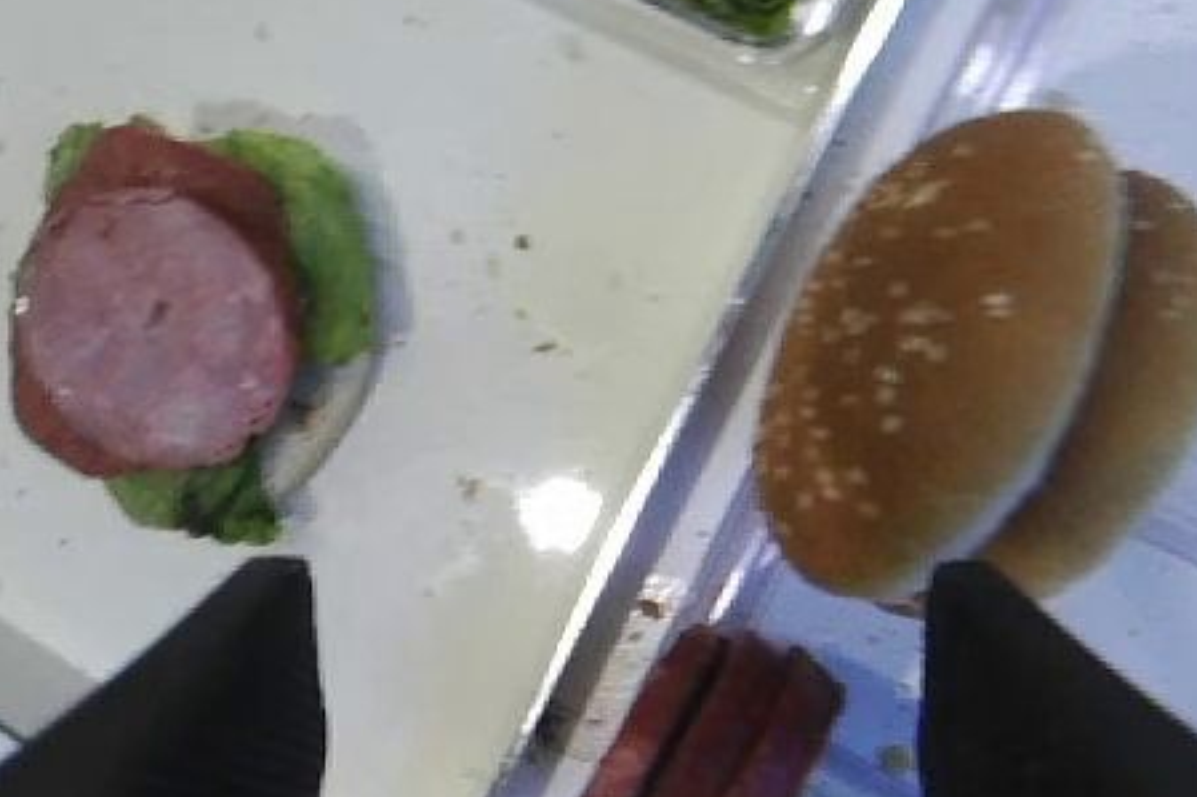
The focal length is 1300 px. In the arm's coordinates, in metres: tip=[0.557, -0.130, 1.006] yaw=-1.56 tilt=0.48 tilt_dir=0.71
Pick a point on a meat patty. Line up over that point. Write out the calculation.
Meat patty: at (678, 681)
Spot straight below the gripper: (798, 499)
Gap right in the picture ~ -0.031 m
Gap up in the picture ~ -0.045 m
Picture right, in the arm's axes = (cos(yaw), sin(yaw)) = (cos(-1.56), sin(-1.56)) = (0.011, -1.000)
Picture up, in the arm's axes = (-sin(yaw), cos(yaw)) = (1.000, 0.011)
Move = gap right * picture right + gap up * picture up = -0.031 * (0.011, -1.000) + (-0.045) * (1.000, 0.011) = (-0.045, 0.031) m
New position = tip + move = (0.557, -0.130) + (-0.045, 0.031) = (0.512, -0.099) m
Length of the move = sqrt((-0.045)**2 + 0.031**2) = 0.055 m
Lined up already (within 0.02 m)? 0.055 >= 0.02, so no
